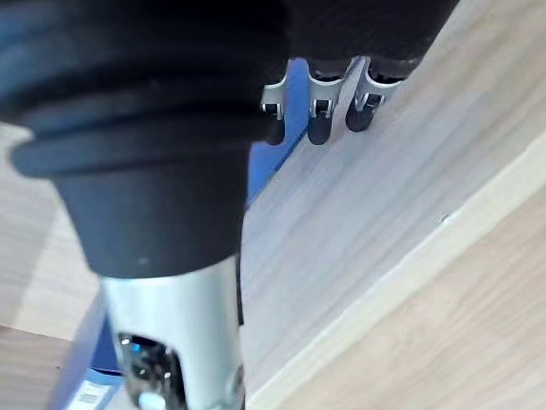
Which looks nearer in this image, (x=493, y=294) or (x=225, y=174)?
(x=225, y=174)

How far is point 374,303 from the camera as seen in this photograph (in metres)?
0.148

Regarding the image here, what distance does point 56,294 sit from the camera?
0.504m

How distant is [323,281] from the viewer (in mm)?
167

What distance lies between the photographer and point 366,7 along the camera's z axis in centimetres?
6.5

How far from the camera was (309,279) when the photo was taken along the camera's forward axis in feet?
0.582

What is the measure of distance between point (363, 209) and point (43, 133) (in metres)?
0.148

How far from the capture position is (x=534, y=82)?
11.5 centimetres

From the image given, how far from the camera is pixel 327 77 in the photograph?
0.423 ft

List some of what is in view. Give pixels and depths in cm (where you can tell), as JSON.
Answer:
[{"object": "pale wooden panel", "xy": [388, 207], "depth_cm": 15.3}, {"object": "blue folder", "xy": [263, 164]}]

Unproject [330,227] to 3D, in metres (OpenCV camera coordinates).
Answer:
(0.036, 0.014, 0.181)

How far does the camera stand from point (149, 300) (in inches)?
2.43

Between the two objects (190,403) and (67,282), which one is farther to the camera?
(67,282)

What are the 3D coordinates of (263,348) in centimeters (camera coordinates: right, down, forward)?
(-0.6, 9.1, 18.0)

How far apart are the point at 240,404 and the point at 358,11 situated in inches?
4.63

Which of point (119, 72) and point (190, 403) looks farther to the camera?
point (190, 403)

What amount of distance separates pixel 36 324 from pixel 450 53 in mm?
711

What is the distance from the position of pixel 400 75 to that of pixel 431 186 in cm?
5.7
